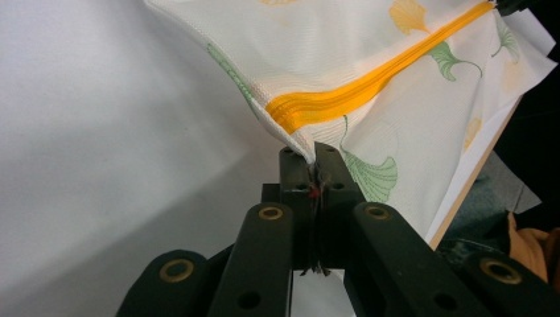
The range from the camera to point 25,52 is 11 centimetres.
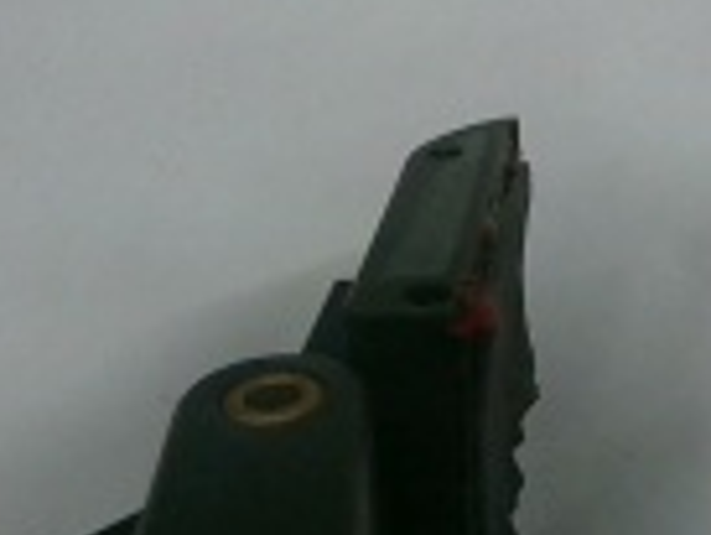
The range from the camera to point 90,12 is 17 centimetres.
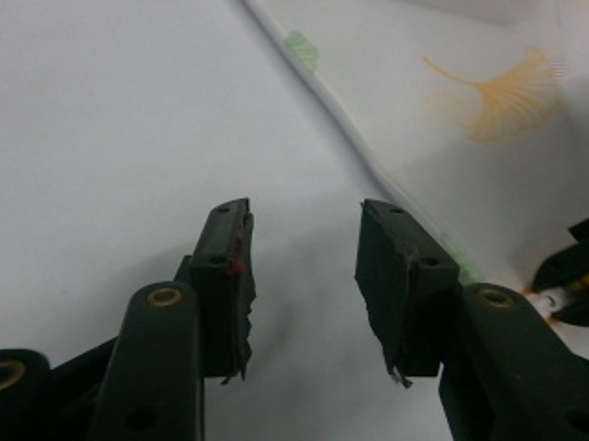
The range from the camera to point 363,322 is 14 centimetres.
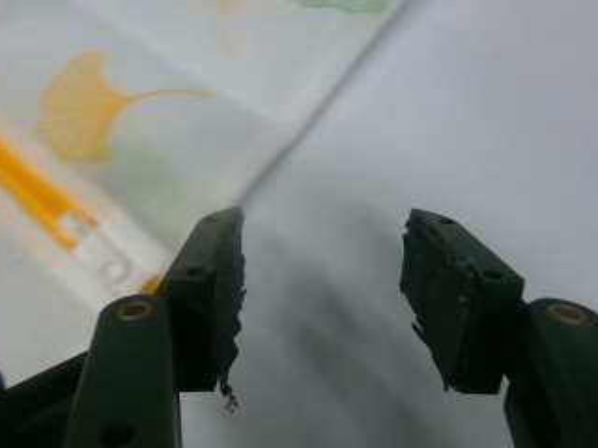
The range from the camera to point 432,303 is 9 centimetres.
